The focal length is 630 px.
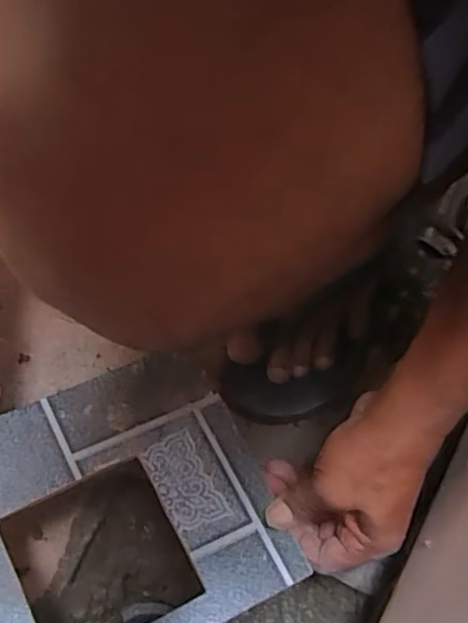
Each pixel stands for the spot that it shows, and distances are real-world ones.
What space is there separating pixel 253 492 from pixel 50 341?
236mm

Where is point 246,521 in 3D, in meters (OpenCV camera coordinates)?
(0.009, 0.151, 0.427)

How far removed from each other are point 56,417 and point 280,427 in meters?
0.20

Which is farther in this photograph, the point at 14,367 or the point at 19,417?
the point at 14,367

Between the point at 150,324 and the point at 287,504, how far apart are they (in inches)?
9.97

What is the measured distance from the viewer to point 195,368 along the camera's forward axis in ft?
1.63

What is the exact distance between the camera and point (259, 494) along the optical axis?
441mm

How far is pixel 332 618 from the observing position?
48.2 centimetres

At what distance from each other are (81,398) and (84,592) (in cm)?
16.3

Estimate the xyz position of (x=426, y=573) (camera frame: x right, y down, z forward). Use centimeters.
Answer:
(11.6, 15.9, 36.4)

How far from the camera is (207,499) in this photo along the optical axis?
431 mm

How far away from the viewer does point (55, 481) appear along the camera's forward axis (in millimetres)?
422

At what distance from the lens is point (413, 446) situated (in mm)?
377

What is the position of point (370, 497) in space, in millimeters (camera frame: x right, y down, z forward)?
(83, 115, 376)

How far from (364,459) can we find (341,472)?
1.6 centimetres

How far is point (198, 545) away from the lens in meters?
0.41

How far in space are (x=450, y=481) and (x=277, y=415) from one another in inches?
6.17

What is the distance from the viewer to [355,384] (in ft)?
1.81

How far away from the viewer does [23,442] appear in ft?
1.42
